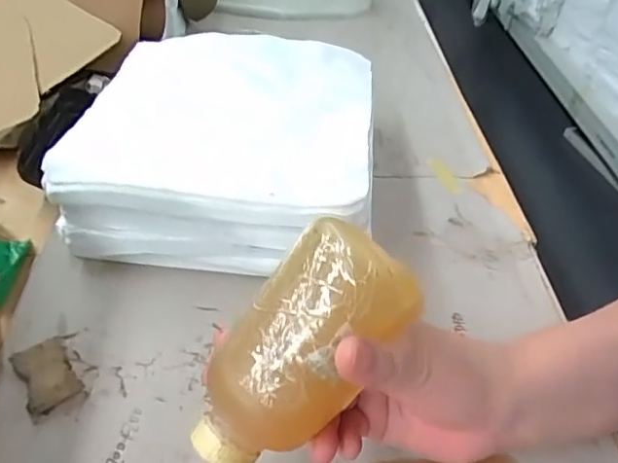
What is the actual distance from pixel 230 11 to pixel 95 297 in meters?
0.491

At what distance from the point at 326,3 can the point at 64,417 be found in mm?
616

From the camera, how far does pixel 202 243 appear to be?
16.04 inches

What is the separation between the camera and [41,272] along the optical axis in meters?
0.420

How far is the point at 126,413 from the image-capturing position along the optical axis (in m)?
0.341

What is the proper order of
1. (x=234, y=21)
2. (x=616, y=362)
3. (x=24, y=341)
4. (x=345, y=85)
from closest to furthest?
(x=616, y=362) < (x=24, y=341) < (x=345, y=85) < (x=234, y=21)

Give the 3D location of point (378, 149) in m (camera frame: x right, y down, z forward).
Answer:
(0.066, -0.079, 0.556)

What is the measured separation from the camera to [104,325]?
1.274 feet

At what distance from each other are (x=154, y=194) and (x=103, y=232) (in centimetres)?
5.1

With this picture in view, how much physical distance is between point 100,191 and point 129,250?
50 millimetres

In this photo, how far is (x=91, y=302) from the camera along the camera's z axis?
405mm

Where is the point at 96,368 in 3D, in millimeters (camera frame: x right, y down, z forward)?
(-129, 83, 363)

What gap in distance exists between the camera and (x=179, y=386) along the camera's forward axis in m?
0.355

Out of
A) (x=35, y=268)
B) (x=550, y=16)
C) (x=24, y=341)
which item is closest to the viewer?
(x=24, y=341)

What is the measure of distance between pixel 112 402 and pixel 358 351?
18.5cm

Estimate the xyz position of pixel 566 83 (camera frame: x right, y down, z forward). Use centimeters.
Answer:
(94.8, -54.6, 210.2)

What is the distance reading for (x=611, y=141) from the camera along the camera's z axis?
1.804 metres

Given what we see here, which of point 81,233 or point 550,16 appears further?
point 550,16

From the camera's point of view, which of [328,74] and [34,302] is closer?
[34,302]

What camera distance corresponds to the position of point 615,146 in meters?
1.798

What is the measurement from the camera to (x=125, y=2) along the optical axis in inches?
23.29

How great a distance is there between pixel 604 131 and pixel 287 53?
1633 millimetres

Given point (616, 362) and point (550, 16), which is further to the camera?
point (550, 16)
